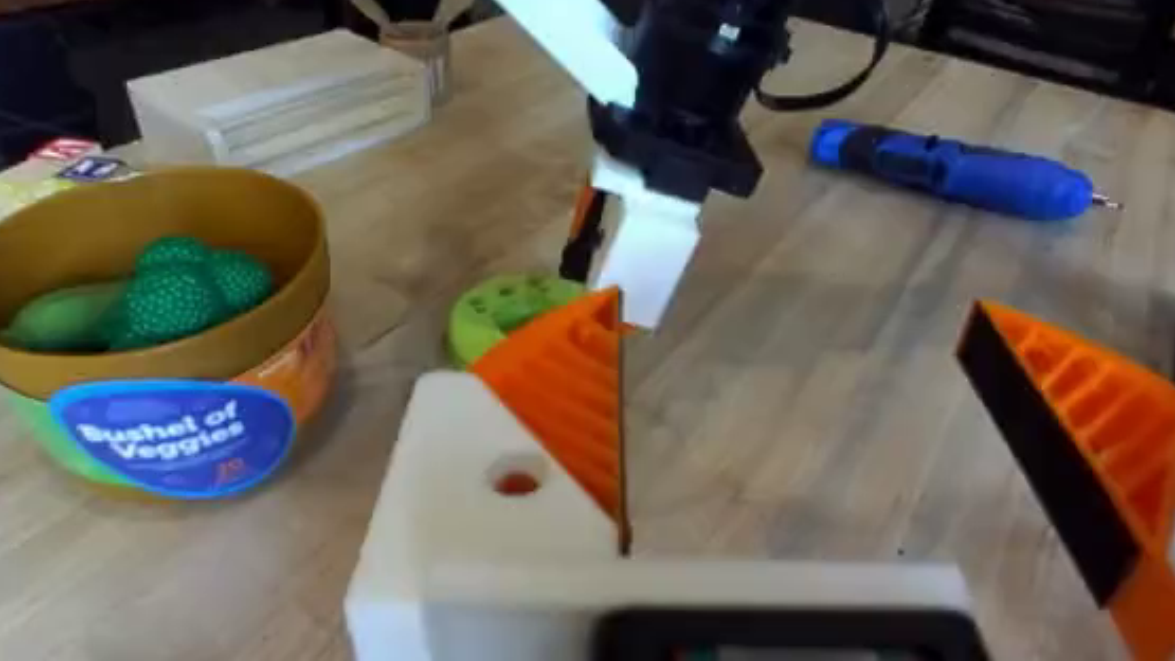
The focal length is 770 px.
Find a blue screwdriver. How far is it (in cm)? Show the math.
Location: (1021, 185)
Endpoints: (814, 141), (1121, 206)
Size in pixels = sqrt((1121 - 814)^2 + (206 - 141)^2) = 314 px
Actual size ≈ 25.3 cm
Depth = focal length * actual size / size in pixels = 770 * 25.3 / 314 = 62.0 cm
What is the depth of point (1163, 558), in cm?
10.2
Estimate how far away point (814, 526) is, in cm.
34.9
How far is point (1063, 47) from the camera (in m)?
1.68
